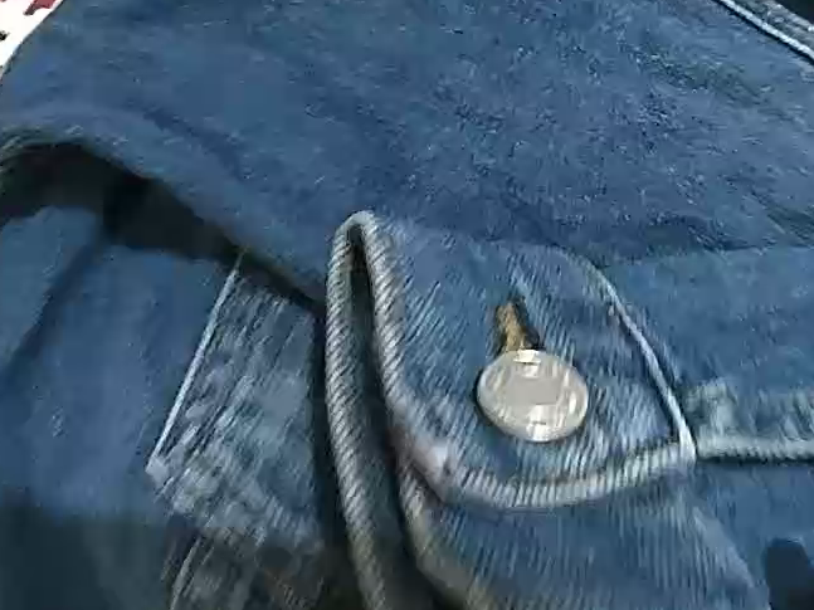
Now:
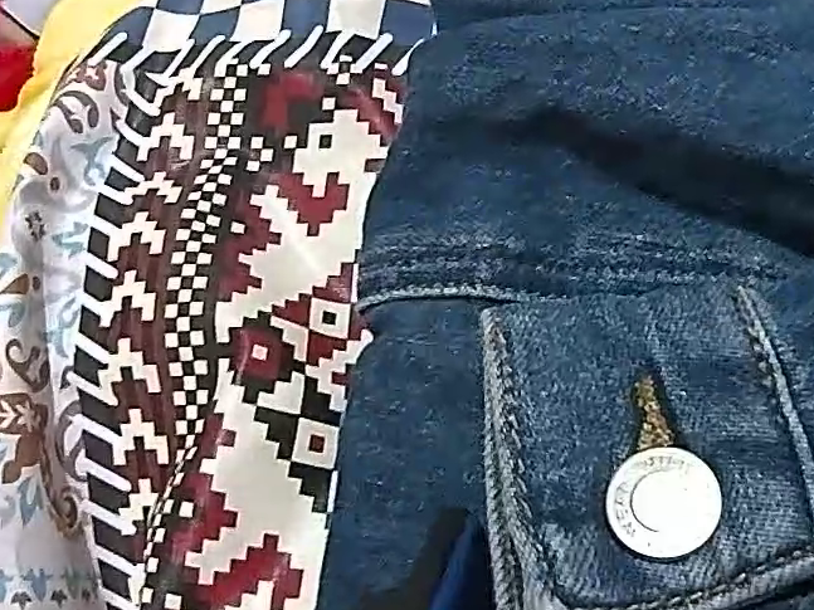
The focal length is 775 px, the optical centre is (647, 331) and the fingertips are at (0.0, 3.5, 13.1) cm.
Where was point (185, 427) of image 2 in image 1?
out of view
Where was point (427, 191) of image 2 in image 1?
out of view
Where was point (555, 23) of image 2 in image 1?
out of view
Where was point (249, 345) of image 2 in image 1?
out of view
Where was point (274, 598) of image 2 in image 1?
[32, 4]
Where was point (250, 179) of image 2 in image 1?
out of view
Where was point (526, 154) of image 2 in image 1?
out of view
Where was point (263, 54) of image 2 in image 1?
out of view
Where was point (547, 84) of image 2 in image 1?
out of view
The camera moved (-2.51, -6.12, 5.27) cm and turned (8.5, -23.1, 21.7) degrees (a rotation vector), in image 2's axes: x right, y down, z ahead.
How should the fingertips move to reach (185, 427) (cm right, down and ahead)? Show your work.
In image 1: out of view, so can't triangulate
Depth ≈ 14.8 cm
Right of the camera ≈ -10.2 cm
Down from the camera ≈ 2.1 cm
From the fingertips = (right, down, depth) - fingertips = (-10.2, 2.1, 14.8) - (0.0, 3.5, 13.1) = (-10.2, -1.4, 1.7) cm
Between the fingers? no
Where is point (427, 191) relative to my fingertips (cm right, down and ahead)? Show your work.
In image 1: out of view, so can't triangulate
Depth ≈ 14.3 cm
Right of the camera ≈ -4.2 cm
Down from the camera ≈ -2.7 cm
From the fingertips = (right, down, depth) - fingertips = (-4.2, -2.7, 14.3) - (0.0, 3.5, 13.1) = (-4.2, -6.2, 1.2) cm
Between the fingers? no
